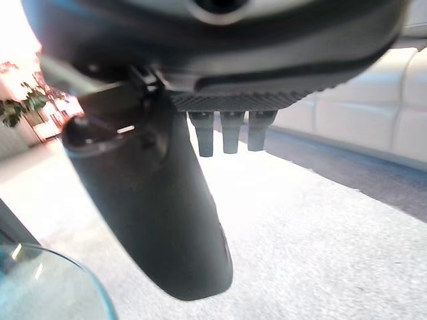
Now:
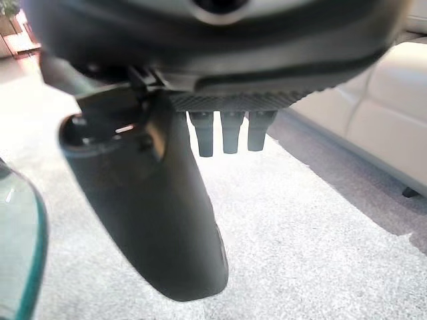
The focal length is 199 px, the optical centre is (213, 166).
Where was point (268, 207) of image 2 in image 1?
[332, 247]
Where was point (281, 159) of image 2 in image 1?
[324, 188]
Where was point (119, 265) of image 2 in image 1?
out of view
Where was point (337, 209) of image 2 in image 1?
[417, 235]
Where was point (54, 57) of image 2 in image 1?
on the gripper
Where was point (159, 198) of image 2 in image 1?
on the gripper
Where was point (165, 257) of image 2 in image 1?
on the gripper
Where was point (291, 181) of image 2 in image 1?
[346, 210]
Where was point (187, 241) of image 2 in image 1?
on the gripper
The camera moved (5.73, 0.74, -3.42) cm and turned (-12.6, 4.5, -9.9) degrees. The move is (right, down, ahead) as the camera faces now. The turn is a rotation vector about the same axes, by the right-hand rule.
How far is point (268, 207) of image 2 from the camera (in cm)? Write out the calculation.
Same point in image 1: (332, 247)
Lens distortion: small
Without the rotation = (332, 247) rotated by (12.6, -4.5, 9.9) degrees = (294, 213)
Disparity in x = 294 − 268 = 26 px
Pixels from centre = 294 − 213 = 81 px
Depth = (focal length × move right − pixels from centre × move ahead) ÷ disparity = (199 × 5.73 − 81 × (-3.42)) ÷ 26 = (1140.27 − (-277.02)) ÷ 26 = 1417.29 ÷ 26 = 54.5 cm
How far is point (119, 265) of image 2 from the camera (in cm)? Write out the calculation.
Same point in image 1: out of view, so can't triangulate
Estimated depth ≈ 47.9 cm
